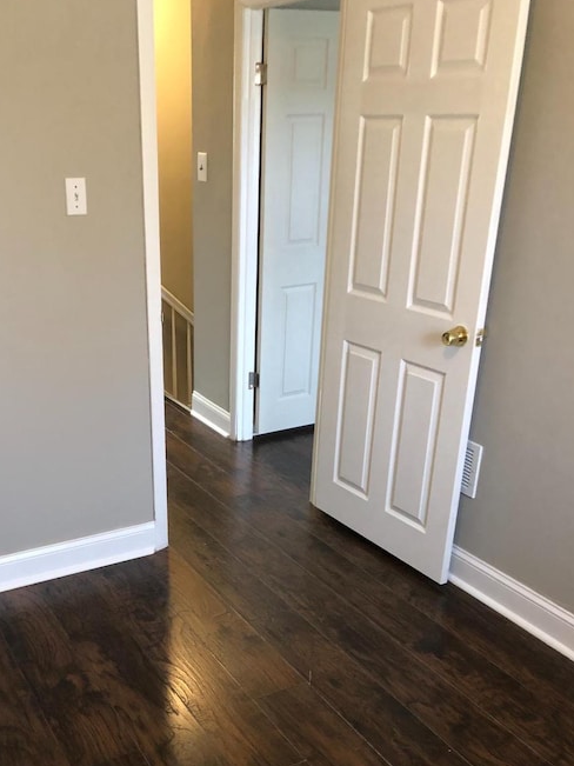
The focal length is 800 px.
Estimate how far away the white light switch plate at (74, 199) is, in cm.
249.2
